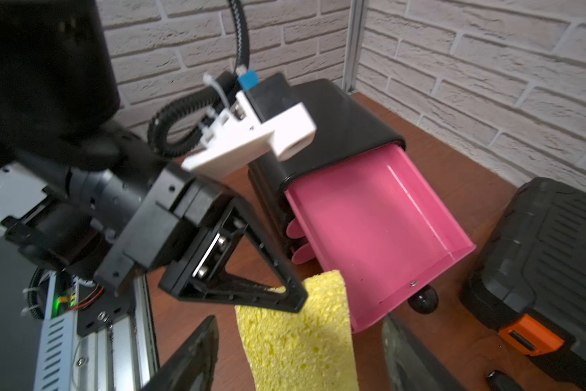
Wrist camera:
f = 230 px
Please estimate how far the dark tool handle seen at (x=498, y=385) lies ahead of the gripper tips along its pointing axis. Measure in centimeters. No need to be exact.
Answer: 8
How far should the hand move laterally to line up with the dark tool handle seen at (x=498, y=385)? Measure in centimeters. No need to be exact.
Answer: right: 23
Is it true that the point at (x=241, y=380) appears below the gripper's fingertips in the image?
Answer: yes
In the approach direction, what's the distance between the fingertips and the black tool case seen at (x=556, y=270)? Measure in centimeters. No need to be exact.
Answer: 16
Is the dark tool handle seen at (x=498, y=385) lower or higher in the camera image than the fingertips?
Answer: lower
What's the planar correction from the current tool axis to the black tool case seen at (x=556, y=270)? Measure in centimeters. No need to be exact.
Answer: right: 32 / down: 11
